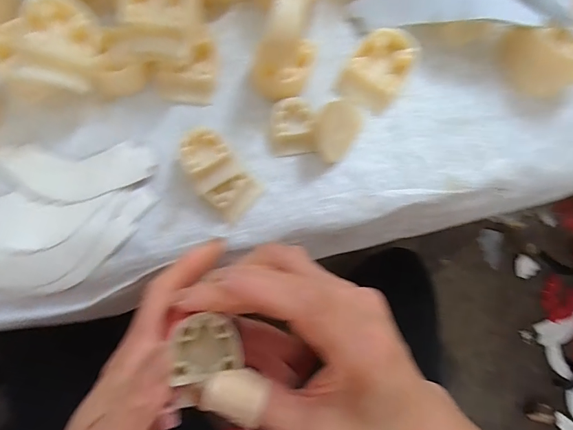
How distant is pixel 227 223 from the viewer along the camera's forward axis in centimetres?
27.5

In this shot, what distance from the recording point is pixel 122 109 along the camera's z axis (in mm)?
286

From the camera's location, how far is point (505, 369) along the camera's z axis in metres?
0.970

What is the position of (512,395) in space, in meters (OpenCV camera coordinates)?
(0.529, 0.423, 0.958)

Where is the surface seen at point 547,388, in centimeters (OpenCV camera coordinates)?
(61.9, 41.0, 97.3)

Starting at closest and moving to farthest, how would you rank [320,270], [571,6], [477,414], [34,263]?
[320,270] → [34,263] → [571,6] → [477,414]

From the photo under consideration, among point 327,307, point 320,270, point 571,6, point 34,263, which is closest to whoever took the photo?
point 327,307

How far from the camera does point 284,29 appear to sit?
0.817 feet

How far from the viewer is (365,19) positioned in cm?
31.4

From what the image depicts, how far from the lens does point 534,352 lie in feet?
3.225

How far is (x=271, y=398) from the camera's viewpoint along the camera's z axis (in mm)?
165

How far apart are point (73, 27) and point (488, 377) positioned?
107.5cm

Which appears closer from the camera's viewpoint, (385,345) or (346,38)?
(385,345)

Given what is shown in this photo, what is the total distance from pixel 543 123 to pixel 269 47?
8.80 inches

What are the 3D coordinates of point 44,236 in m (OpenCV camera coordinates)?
(-0.169, 0.015, 0.260)

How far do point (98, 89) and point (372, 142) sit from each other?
0.213 meters

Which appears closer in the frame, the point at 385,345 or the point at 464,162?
the point at 385,345

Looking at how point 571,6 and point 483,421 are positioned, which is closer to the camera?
point 571,6

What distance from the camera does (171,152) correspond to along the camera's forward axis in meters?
0.283

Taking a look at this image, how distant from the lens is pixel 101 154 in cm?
27.5

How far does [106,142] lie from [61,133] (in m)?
0.038

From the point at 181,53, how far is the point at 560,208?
3.741 feet

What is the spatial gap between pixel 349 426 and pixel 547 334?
104.2 centimetres
